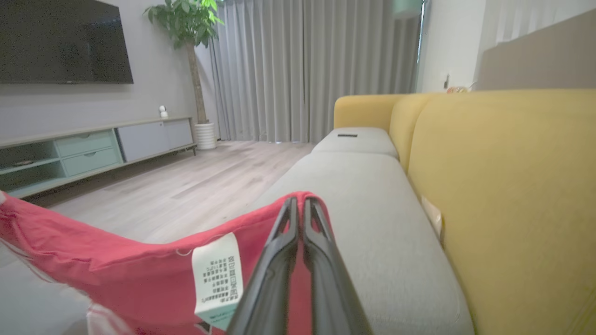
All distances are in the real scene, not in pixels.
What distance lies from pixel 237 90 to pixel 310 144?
150.0 cm

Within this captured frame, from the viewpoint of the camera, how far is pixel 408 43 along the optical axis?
2.881 metres

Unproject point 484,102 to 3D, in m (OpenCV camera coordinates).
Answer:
(0.464, -0.209, 0.558)

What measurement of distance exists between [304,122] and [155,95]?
2013 millimetres

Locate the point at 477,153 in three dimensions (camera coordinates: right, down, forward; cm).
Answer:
(38.1, -6.9, 47.9)

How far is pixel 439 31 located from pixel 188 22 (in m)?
2.706

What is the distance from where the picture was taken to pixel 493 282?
0.365m

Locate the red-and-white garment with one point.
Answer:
[140, 279]

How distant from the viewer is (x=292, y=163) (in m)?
2.533

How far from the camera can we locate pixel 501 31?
109.7 cm

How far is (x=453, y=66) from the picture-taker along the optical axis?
61.57 inches

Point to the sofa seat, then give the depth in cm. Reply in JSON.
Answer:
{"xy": [372, 195], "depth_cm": 73.6}

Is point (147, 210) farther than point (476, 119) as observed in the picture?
Yes

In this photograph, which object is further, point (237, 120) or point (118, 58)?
point (237, 120)

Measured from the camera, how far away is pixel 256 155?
293.4 centimetres

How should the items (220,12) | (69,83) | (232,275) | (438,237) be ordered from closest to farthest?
(232,275) → (438,237) → (69,83) → (220,12)

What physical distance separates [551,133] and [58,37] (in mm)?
2861

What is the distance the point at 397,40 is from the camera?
2899 mm

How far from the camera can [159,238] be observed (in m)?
1.191
